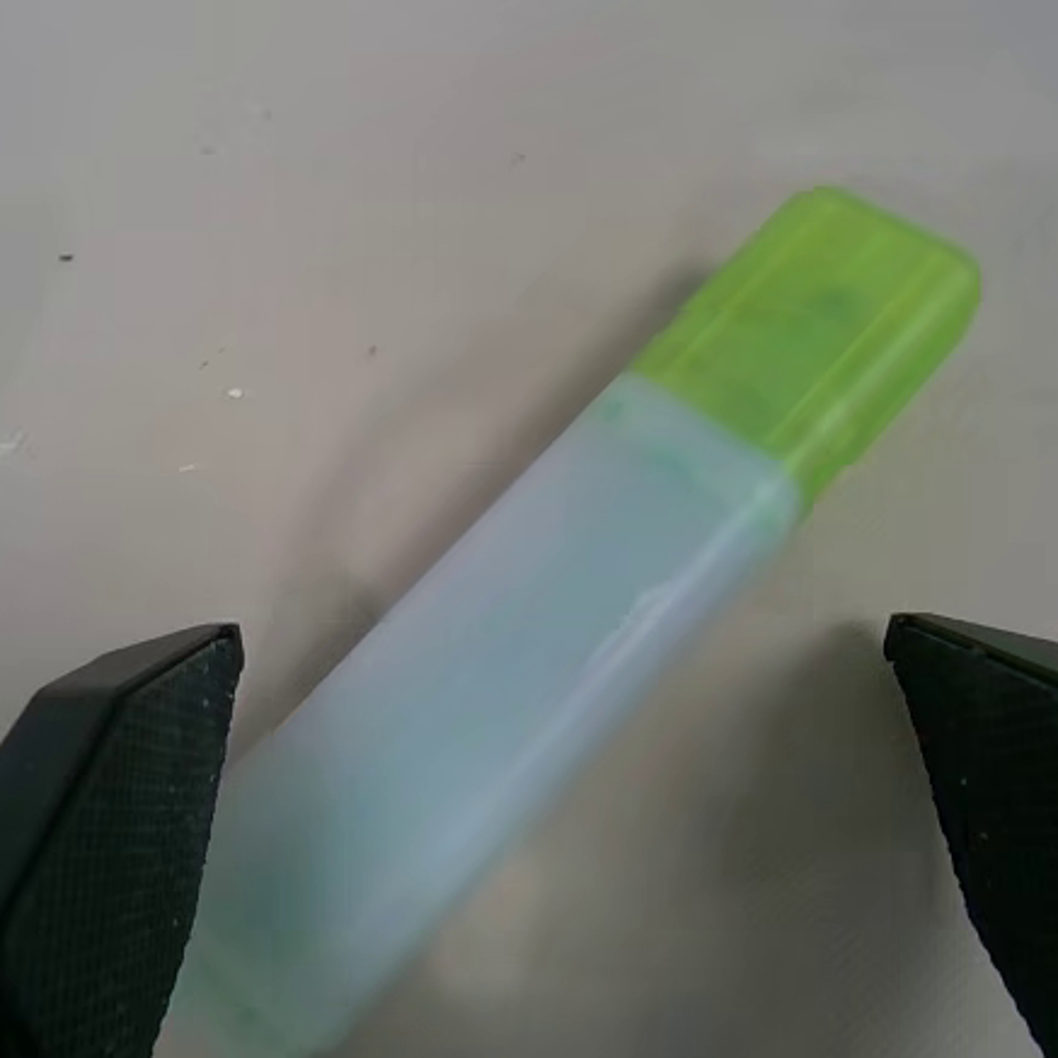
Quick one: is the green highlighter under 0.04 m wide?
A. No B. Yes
B. Yes
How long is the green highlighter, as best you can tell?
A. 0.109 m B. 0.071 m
A. 0.109 m
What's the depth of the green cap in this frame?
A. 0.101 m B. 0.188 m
A. 0.101 m
